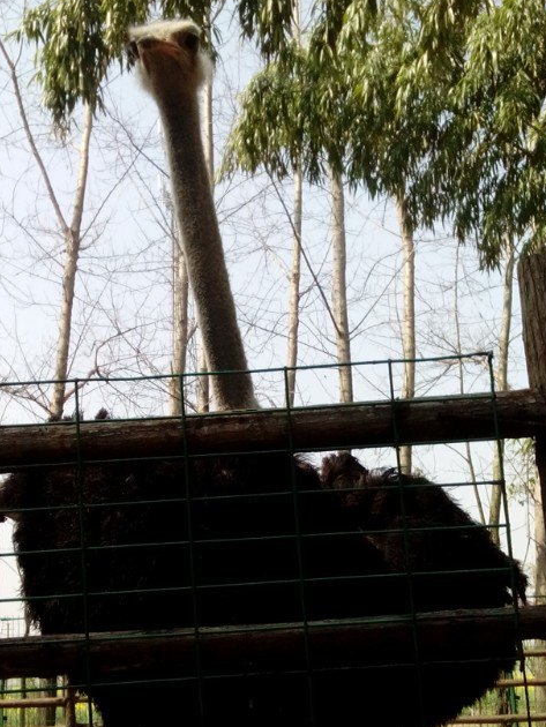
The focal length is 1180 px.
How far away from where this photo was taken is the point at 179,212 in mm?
5370

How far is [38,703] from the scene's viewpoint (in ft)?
26.6

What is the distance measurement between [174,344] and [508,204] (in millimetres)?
9601

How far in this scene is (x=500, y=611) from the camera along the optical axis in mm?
2089

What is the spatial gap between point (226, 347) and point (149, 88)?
5.33ft

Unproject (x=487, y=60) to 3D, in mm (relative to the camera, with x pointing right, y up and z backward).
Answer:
(1906, 2688, -10755)

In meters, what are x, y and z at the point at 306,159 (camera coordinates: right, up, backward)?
(0.34, 2.06, -12.12)

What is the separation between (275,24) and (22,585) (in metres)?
8.51

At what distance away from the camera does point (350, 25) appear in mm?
10241

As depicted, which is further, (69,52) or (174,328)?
(174,328)

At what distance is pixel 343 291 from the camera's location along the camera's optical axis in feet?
66.5

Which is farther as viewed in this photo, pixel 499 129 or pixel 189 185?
pixel 499 129

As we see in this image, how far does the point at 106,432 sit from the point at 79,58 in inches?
400

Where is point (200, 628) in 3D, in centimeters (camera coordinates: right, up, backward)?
(-13, -48, -210)

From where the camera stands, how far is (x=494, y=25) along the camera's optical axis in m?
10.3

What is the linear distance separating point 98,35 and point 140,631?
10.5 m

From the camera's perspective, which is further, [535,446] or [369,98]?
[369,98]

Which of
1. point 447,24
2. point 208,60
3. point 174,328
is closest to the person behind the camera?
point 208,60

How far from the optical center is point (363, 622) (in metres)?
2.08

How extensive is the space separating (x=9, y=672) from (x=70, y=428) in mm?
453

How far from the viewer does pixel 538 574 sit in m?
17.7

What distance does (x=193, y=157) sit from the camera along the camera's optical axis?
17.8 feet

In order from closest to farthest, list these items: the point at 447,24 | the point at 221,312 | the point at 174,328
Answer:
1. the point at 221,312
2. the point at 447,24
3. the point at 174,328
